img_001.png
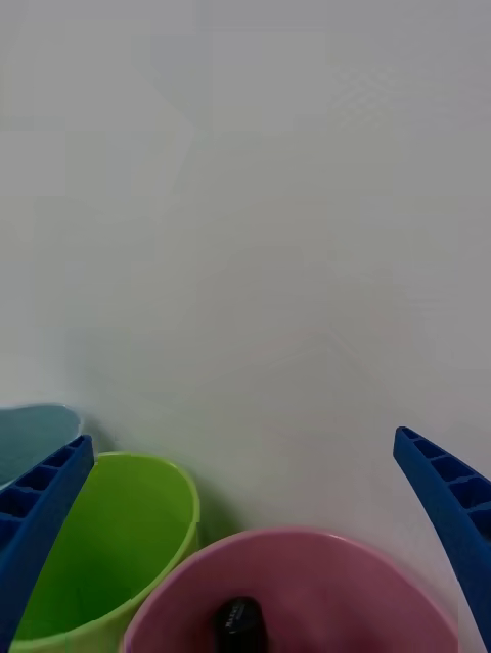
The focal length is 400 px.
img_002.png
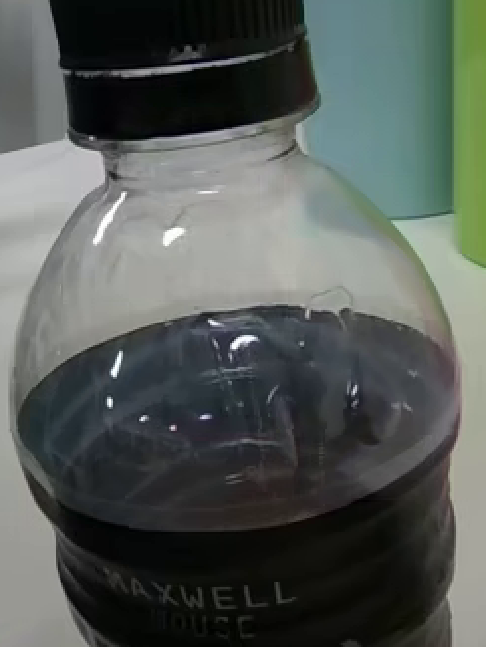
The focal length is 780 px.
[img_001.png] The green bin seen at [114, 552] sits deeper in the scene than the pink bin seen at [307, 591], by 10.9 cm.
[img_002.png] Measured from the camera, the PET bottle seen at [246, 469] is 9.4 cm away.
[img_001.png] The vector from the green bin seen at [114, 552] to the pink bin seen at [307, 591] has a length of 19.8 cm.
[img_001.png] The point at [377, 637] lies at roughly 23.5 cm from the camera.
